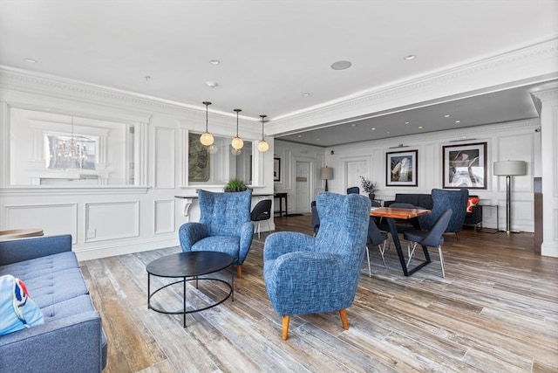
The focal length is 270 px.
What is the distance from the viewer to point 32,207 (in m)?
3.63

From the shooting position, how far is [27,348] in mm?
966

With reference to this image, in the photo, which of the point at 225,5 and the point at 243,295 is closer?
the point at 225,5

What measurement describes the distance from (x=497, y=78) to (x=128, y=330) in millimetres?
4423

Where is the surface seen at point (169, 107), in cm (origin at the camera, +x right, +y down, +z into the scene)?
(-191, -137, 477)

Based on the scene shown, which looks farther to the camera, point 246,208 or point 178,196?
point 178,196

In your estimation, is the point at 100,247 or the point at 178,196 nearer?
the point at 100,247

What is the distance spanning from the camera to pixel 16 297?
102 cm

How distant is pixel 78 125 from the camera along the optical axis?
4.11 m

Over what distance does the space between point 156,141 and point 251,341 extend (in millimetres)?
3839

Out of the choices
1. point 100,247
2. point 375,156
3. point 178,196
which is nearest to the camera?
point 100,247

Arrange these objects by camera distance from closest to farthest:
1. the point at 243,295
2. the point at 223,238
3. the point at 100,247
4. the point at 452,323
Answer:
the point at 452,323
the point at 243,295
the point at 223,238
the point at 100,247

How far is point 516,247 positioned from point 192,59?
5.76m

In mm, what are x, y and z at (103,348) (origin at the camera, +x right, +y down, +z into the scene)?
(-759, 701, 1181)

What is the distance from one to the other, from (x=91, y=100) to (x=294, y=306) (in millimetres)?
4126

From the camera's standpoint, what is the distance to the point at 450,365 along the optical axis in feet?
5.43

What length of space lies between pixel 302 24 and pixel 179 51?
136 cm

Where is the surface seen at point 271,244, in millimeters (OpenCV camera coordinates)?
(-64, 500, 2373)

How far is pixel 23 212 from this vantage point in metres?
3.59

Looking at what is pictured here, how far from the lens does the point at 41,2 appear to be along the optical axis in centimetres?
214

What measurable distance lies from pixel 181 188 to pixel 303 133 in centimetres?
368

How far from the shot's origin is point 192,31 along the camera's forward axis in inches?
101

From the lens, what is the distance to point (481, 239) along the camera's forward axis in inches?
207
